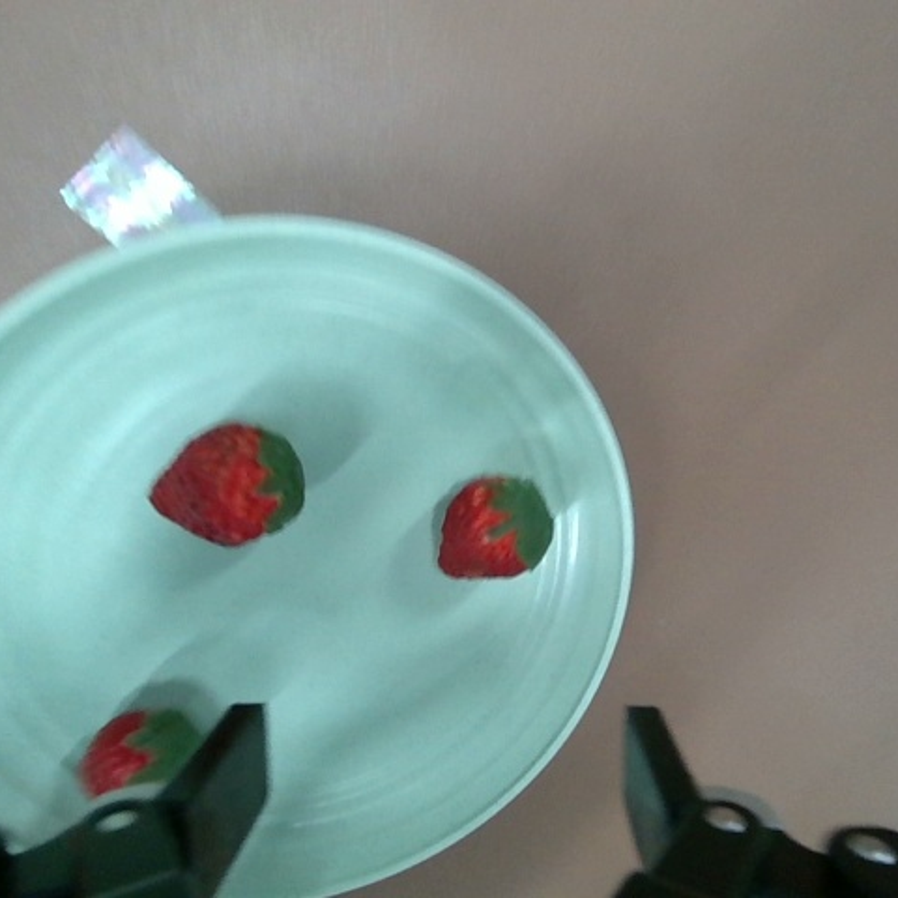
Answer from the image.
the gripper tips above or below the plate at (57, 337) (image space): below
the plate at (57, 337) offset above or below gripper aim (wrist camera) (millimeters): up 90
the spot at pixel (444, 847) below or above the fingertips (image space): below
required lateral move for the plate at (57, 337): left
